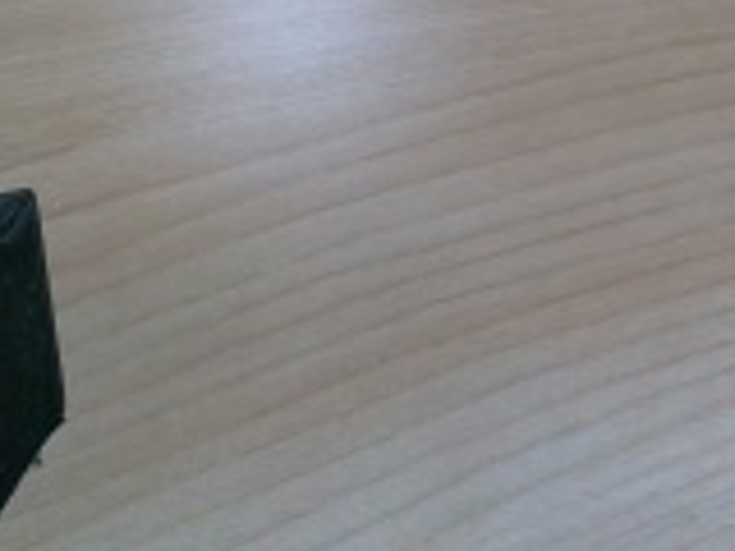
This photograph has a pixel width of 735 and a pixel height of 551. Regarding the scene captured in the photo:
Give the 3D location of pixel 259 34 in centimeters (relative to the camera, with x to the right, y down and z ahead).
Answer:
(-2.0, -4.6, 19.0)

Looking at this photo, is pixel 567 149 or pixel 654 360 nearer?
pixel 654 360

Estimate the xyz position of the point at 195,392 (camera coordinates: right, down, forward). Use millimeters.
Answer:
(-23, 16, 142)

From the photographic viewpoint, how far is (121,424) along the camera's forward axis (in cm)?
13.8

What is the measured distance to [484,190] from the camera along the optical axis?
169mm

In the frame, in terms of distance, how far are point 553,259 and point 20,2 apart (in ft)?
0.368

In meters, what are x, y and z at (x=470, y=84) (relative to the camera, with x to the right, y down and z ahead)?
(0.020, -0.036, 0.186)

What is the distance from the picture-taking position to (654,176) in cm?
17.4

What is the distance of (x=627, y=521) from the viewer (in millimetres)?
133

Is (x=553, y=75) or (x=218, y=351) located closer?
(x=218, y=351)

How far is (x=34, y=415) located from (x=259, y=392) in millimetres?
53

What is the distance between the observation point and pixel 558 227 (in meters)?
0.164

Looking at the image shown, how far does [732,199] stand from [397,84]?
0.064m

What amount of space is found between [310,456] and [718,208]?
0.277 ft

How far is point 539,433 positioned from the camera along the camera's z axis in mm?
140

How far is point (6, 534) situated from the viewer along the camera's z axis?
128mm

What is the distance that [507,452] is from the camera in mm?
138

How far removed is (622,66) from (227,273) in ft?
0.297

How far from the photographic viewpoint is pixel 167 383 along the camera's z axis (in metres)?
0.142

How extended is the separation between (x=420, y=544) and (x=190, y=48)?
0.104 meters

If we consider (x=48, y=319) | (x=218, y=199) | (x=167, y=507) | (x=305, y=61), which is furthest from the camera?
(x=305, y=61)

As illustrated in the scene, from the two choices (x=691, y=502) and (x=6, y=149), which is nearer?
(x=691, y=502)

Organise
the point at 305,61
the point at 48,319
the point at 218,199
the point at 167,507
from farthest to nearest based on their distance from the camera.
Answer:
the point at 305,61
the point at 218,199
the point at 167,507
the point at 48,319
